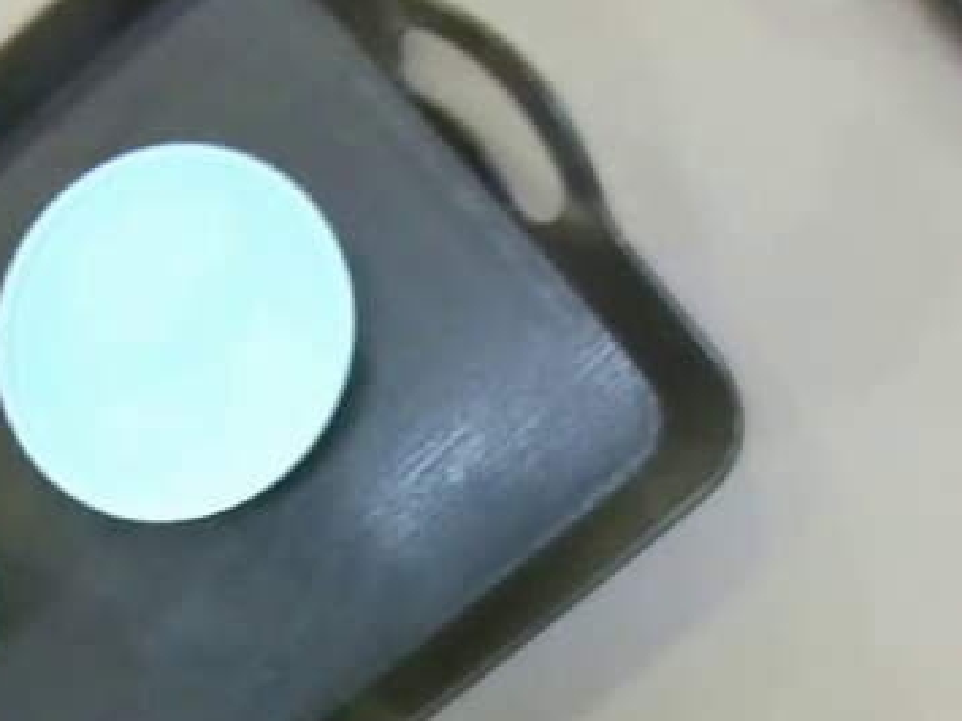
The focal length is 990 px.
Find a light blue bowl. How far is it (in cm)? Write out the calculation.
Location: (177, 307)
Endpoints: (173, 145), (173, 521)
Span in the image = 521 - 145 = 376 px
Real span ≈ 11.5 cm
Depth = focal length * real span / span in the image = 990 * 11.5 / 376 = 30.3 cm
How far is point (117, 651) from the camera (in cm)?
34.3
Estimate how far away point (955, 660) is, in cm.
31.6
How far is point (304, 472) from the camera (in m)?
0.335
